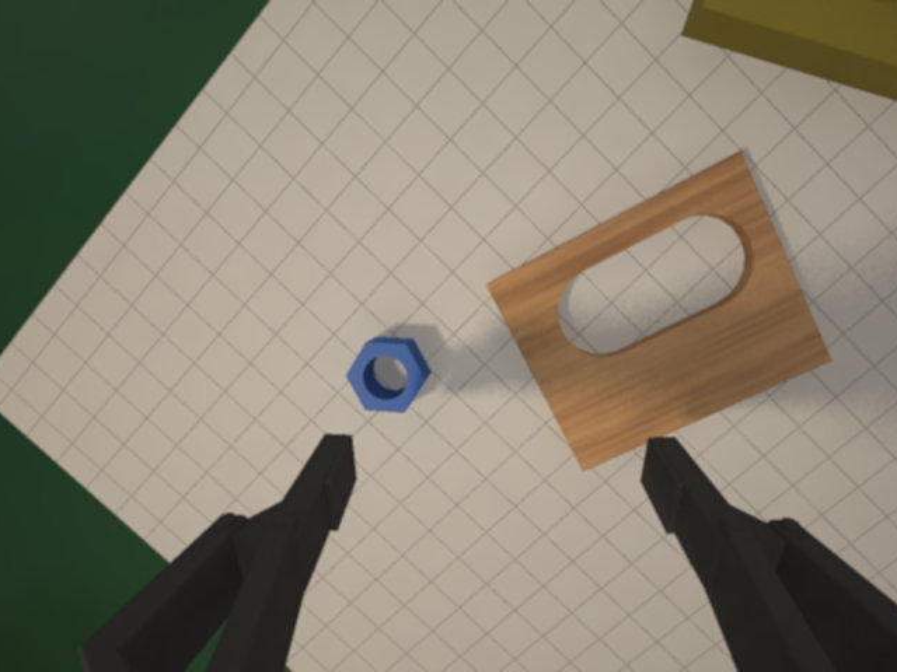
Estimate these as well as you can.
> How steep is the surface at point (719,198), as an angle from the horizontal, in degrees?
Roughly 0°
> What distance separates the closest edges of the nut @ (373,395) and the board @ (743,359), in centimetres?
Roughly 4.3 centimeters
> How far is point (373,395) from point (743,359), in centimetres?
Roughly 16.7 centimeters
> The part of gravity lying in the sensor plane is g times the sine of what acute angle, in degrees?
Roughly 12°
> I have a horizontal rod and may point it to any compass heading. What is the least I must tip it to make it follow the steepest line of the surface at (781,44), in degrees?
Roughly 90°
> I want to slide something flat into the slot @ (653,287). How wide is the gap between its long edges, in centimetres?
Roughly 4.1 centimeters
